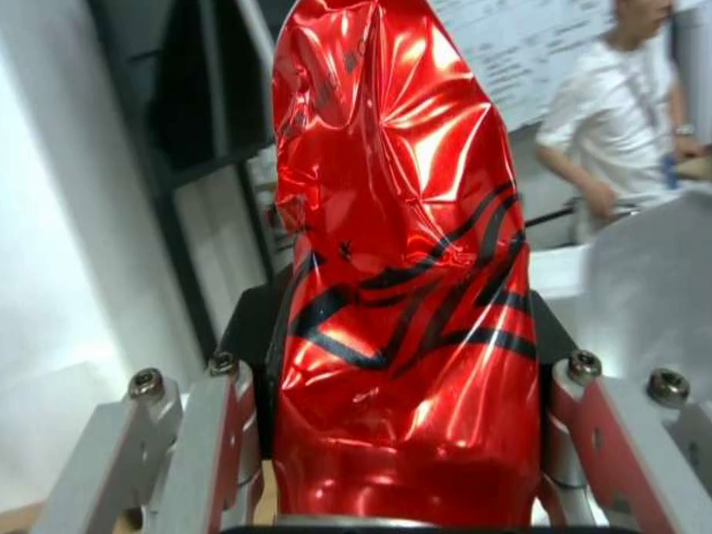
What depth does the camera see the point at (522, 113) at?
Roughly 224 centimetres
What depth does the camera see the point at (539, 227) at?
Roughly 258 centimetres
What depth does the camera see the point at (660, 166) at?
Roughly 142 centimetres
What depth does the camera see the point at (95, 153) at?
Roughly 70 centimetres
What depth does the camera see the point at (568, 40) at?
Roughly 216 centimetres
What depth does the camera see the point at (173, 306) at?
Roughly 85 centimetres
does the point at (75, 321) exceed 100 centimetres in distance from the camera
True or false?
False
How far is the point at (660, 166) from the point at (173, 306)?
Roughly 172 centimetres
